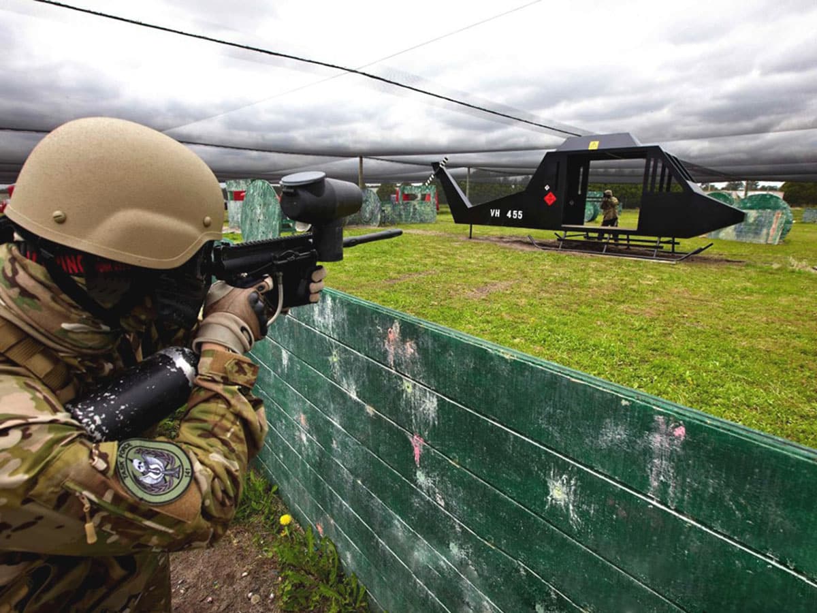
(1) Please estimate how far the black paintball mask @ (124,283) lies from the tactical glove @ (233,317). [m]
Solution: about 0.14 meters
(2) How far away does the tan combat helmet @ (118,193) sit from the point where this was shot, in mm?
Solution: about 587 millimeters
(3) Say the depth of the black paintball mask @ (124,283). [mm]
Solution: about 605 millimeters
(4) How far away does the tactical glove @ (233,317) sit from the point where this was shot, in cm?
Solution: about 69 centimeters
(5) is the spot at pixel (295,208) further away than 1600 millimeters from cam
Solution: no
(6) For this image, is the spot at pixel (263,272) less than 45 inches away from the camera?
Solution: yes
